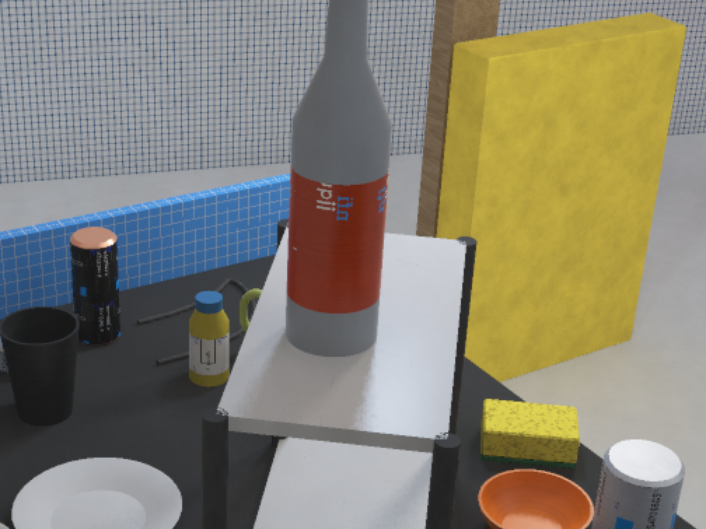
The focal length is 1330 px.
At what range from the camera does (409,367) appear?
3.460 ft

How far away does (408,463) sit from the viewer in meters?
1.357

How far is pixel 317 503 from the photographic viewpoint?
50.77 inches

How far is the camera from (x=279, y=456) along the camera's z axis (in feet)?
4.447

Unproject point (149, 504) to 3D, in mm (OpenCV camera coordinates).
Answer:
(-198, 234, 1283)

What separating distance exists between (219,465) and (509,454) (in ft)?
1.565

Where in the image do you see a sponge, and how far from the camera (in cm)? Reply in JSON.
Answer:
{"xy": [530, 434], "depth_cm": 137.3}

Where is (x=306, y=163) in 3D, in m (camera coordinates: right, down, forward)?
(-0.035, -0.076, 0.998)

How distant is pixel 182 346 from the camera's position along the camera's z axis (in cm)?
156.8

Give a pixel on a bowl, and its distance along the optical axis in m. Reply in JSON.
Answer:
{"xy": [535, 508], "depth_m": 1.313}

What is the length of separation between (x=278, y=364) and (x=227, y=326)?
43.4cm

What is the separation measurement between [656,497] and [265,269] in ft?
2.352

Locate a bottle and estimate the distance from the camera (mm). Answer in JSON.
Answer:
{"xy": [338, 185], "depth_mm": 995}

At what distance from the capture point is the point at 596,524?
4.070 feet

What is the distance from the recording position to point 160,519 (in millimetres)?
1255

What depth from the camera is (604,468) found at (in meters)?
1.215
